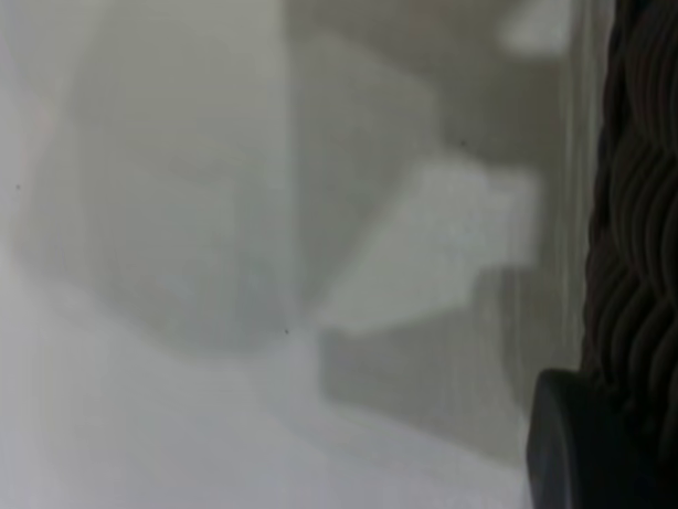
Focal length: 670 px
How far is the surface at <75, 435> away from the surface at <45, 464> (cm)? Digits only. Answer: 1.8
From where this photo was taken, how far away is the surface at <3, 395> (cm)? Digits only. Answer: 24.2
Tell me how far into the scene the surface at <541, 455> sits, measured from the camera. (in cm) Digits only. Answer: 12.0
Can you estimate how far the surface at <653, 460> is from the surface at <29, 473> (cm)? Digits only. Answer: 22.2
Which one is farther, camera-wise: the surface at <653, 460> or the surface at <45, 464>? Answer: surface at <45, 464>
